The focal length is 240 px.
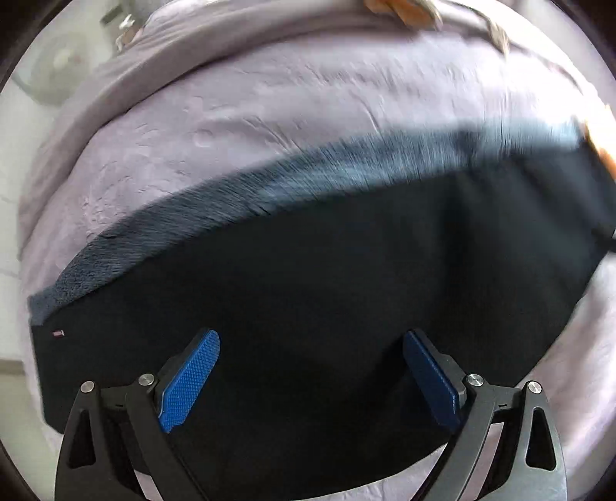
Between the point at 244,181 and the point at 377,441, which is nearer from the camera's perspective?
the point at 377,441

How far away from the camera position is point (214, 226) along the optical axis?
0.451 ft

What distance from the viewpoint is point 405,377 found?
4.10 inches

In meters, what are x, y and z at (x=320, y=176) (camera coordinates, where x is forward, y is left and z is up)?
(0.133, -0.007, 0.050)

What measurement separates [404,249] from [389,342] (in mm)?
50

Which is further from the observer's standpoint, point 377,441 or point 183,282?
point 183,282

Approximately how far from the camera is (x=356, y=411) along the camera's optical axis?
0.334ft

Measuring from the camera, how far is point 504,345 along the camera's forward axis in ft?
0.323

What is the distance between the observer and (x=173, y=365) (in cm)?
8.0

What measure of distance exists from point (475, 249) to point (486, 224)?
22 millimetres

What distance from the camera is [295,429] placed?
102 mm

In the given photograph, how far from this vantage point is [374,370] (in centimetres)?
10.7

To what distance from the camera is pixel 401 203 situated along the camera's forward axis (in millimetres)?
128

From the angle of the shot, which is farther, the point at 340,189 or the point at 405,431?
the point at 340,189

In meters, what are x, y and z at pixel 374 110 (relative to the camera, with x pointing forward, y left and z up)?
(0.134, -0.044, 0.103)

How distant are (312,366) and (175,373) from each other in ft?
0.215

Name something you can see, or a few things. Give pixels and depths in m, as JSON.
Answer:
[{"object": "lavender bedspread", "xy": [231, 127], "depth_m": 0.142}]

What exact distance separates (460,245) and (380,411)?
10.2cm
